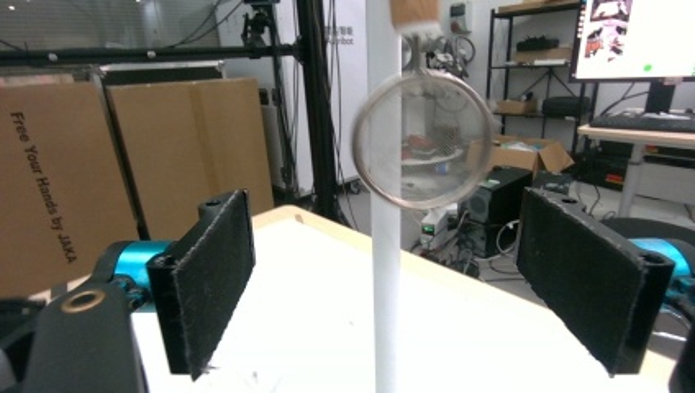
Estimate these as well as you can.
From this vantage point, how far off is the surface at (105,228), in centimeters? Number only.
178.0
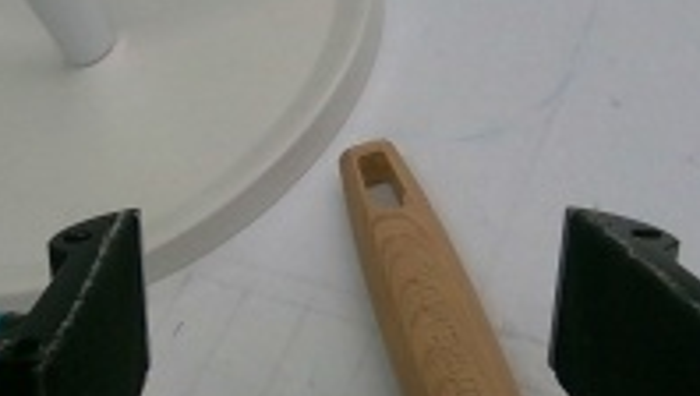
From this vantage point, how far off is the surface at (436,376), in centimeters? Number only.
15.6
